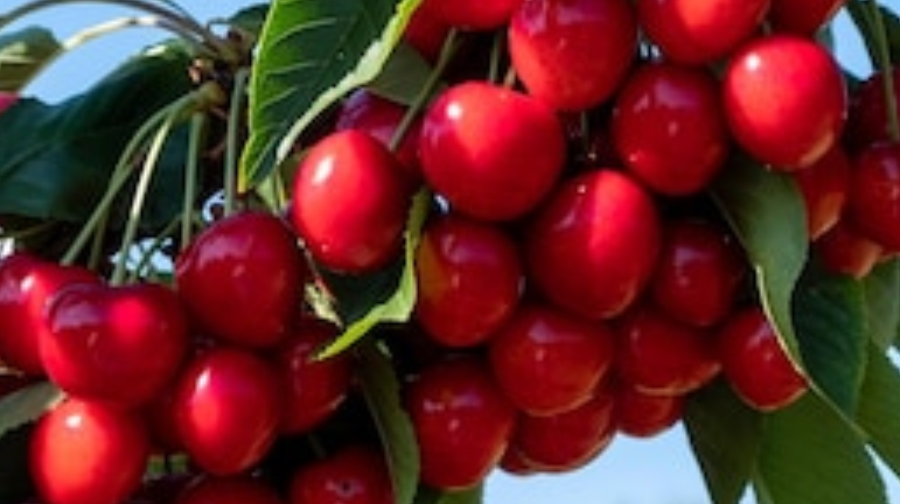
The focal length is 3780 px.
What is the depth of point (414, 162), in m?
0.583
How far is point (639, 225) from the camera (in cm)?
56.9
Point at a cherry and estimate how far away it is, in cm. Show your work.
Pixel: (492, 148)
Edge pixels: (428, 117), (555, 183)
Apparent span = √((555 - 428)² + (183 - 117)²) = 143 px
Physical span ≈ 2.1 cm
Distance from the camera = focal length × physical span / apparent span = 3780 × 2.1 / 143 = 55.5 cm
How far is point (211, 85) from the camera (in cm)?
62.1
